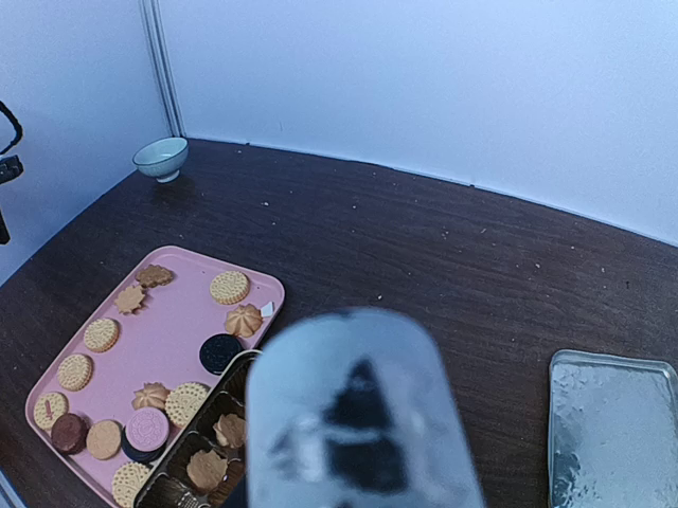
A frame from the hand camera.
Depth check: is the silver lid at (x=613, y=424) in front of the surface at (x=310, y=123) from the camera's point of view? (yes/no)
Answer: Yes
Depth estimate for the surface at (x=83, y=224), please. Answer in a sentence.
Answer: It's roughly 53.6cm from the lens.
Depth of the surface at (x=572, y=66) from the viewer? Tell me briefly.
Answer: Around 40.5cm.
